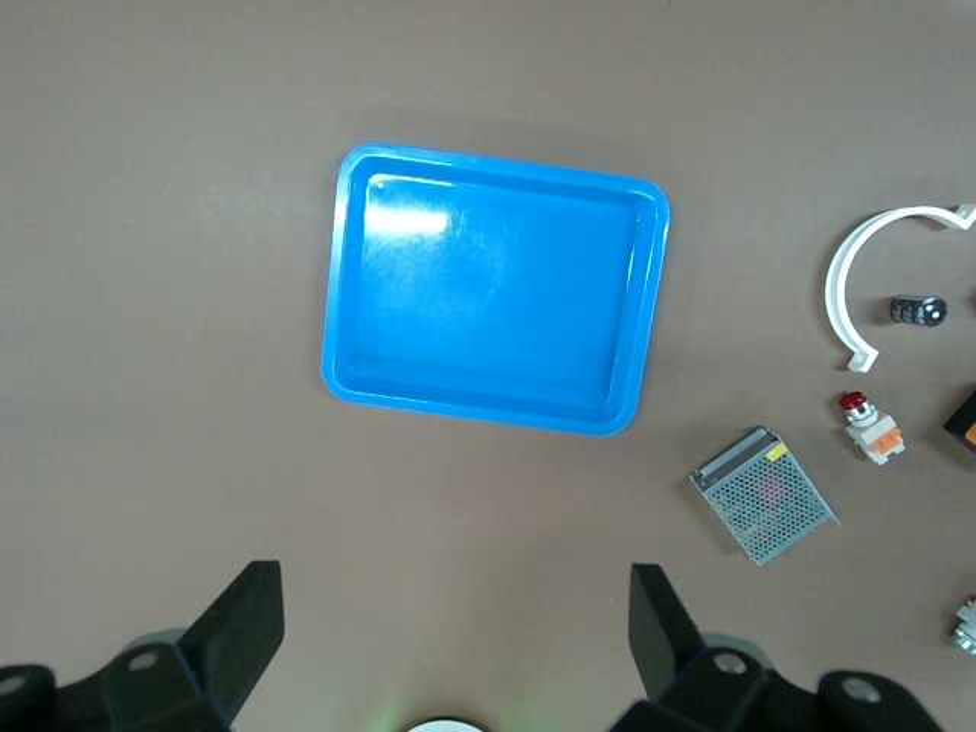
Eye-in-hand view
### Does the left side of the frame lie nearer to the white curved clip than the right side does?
no

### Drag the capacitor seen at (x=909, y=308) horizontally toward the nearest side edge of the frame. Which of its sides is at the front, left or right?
right

